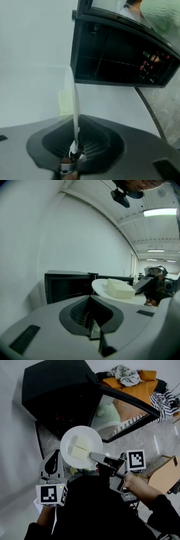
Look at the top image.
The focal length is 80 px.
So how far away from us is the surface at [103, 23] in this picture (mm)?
Roughly 219 mm.

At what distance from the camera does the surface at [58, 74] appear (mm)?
Depth: 972 mm.

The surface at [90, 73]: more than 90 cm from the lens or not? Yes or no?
no

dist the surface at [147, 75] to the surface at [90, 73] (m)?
The distance is about 0.629 m.

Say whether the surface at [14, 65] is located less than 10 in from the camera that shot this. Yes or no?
no

